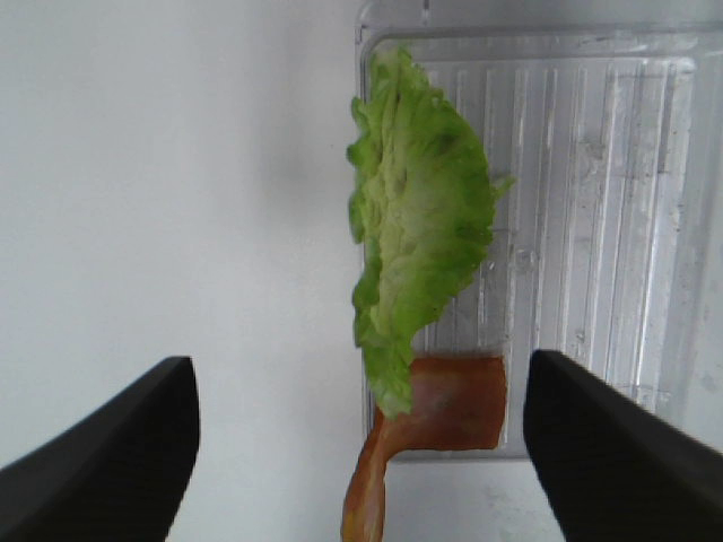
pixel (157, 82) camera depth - 21.2 centimetres
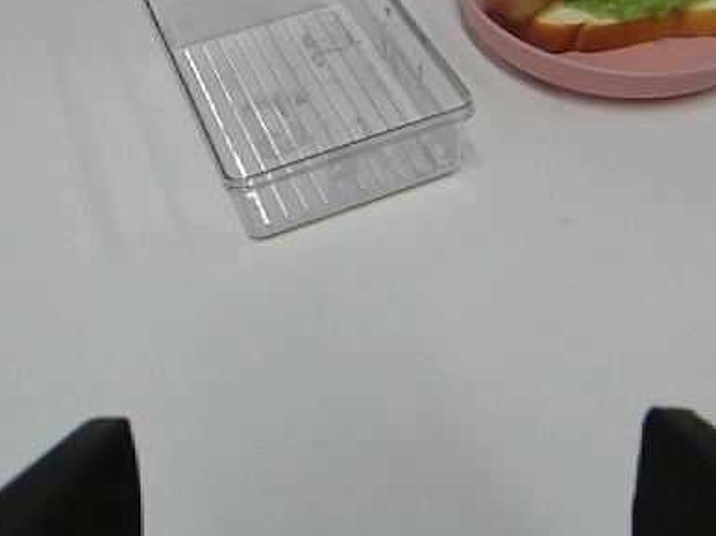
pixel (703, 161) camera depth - 48.8 centimetres
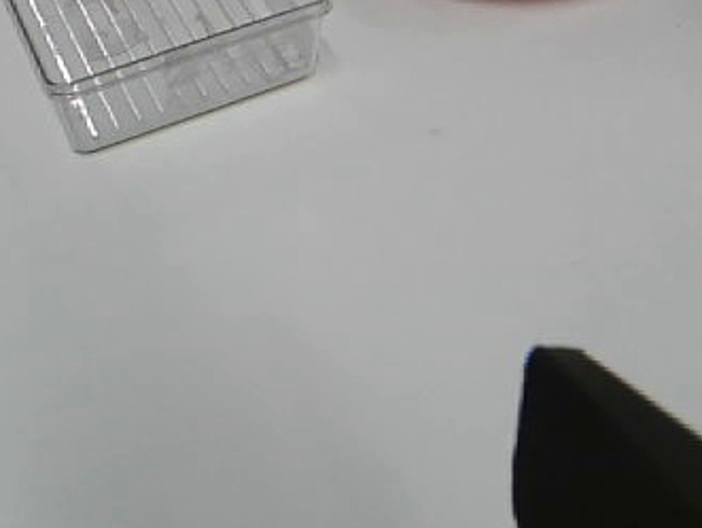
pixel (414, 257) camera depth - 43.6 centimetres
